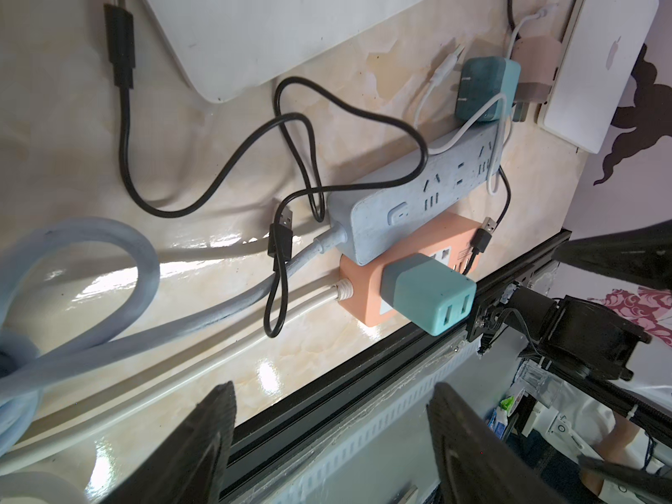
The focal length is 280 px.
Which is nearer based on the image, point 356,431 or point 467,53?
point 467,53

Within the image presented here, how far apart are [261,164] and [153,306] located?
8.3cm

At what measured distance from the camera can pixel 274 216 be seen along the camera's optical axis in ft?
0.52

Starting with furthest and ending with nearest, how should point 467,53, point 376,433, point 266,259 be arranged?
point 376,433 > point 467,53 > point 266,259

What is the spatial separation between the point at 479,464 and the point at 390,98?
17.9 cm

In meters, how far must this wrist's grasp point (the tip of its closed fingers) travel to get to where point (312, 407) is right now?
0.17

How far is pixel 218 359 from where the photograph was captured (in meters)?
0.16

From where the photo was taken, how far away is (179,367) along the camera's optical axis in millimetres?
153

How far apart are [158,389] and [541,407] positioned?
1.45 meters

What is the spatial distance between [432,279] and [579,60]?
1.139 feet

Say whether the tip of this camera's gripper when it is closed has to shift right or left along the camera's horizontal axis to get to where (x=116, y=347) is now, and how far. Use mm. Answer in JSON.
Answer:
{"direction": "left", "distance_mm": 74}

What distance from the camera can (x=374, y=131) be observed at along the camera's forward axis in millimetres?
182

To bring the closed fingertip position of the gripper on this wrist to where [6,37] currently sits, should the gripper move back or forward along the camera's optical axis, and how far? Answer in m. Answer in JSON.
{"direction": "back", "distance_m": 0.018}

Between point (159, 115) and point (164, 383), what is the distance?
0.407 ft

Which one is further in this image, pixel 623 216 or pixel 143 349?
pixel 623 216

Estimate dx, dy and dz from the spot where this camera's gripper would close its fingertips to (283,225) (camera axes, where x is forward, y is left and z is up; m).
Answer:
(0.051, 0.025, 0.061)

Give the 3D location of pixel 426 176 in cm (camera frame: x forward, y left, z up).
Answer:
(19.0, -6.1, 4.8)

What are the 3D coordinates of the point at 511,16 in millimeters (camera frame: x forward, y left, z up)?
(231, -143, 181)

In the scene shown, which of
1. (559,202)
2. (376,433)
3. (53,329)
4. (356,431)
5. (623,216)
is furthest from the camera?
(623,216)

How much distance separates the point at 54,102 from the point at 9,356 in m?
0.08

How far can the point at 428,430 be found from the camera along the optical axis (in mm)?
466

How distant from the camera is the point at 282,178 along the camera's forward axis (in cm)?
15.2

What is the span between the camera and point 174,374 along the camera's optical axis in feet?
0.50

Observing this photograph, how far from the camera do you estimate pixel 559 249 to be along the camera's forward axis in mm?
168

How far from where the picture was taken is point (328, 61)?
0.15 m

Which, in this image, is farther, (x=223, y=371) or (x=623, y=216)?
(x=623, y=216)

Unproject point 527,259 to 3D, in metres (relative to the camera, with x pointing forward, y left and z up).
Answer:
(0.492, -0.326, -0.011)
